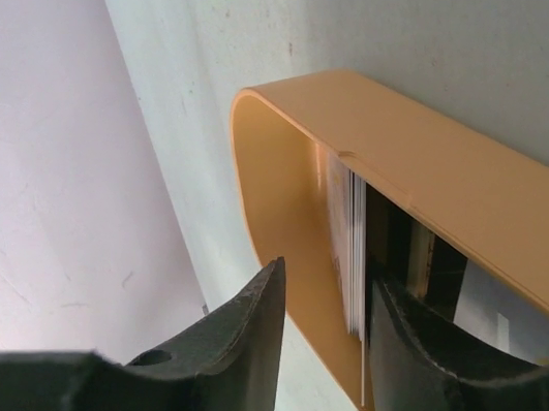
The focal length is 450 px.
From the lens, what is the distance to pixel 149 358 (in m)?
0.07

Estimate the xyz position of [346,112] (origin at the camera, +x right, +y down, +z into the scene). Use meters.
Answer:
(0.021, -0.027, 0.126)

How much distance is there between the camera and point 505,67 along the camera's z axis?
0.10 m

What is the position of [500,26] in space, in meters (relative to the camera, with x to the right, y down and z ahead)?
(0.055, -0.044, 0.102)

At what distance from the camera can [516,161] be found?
0.334 feet

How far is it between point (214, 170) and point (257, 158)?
24.4 centimetres

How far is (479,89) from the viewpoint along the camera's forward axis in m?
0.12

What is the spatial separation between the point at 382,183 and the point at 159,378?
66 millimetres

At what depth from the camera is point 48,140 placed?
0.74 meters

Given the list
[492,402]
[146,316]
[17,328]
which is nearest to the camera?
[492,402]

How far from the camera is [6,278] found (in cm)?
77.3

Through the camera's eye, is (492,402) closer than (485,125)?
Yes

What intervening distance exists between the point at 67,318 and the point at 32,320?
5.2 centimetres

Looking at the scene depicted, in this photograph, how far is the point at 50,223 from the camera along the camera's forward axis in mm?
777

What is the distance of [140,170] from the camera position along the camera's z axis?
811mm

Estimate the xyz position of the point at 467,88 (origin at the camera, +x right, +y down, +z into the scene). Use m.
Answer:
(0.053, -0.032, 0.118)

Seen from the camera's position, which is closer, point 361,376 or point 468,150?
point 468,150

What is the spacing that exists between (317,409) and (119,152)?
56.8 centimetres

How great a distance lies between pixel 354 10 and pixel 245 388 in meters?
0.13

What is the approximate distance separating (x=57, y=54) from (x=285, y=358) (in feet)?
1.90

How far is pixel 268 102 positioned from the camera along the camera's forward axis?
13.7cm

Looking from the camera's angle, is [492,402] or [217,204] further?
[217,204]

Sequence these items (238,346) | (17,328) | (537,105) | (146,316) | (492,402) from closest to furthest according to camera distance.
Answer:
(492,402) → (238,346) → (537,105) → (17,328) → (146,316)
